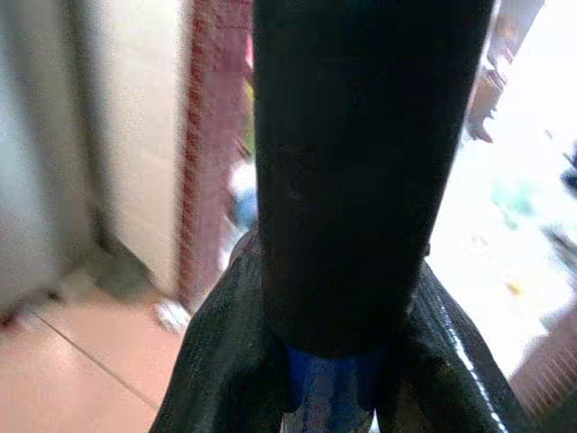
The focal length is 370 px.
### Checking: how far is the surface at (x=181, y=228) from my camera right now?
1017 millimeters

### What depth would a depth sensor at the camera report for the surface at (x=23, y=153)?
845 millimeters

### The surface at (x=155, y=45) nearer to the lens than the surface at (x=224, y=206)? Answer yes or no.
Yes

